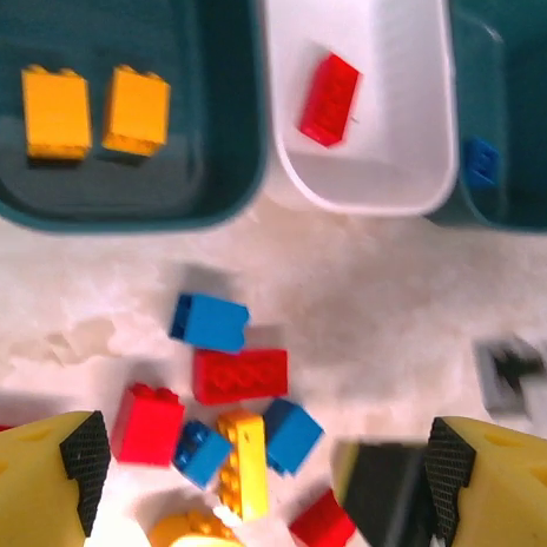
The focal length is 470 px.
(1) Which is the closer of the chunky yellow-orange plastic brick near 242,493 and the white tub near 394,166 to the gripper's fingertips?
a. the chunky yellow-orange plastic brick b. the white tub
Solution: a
(2) Measured against the chunky blue brick near 291,432, does the white tub near 394,166 sit left or right in the frame?
a. right b. left
Solution: a
(3) If you use the chunky yellow-orange plastic brick near 242,493 as a reference, is the yellow brick near 137,111 on the left or the right in the photo?
a. right b. left
Solution: b
(4) To get to the chunky blue brick near 291,432, what vertical direction in the photo does the yellow brick near 137,111 need to move in?
a. up b. down
Solution: b
(5) If we drive the gripper forward 6 inches, do the fingertips go past the point where they'd be even with the yellow brick near 137,111?
a. No b. Yes
Solution: a
(6) Would the fingertips go beyond being level with the chunky blue brick near 291,432 if the gripper moved 12 inches the way it points?
a. No b. Yes
Solution: b
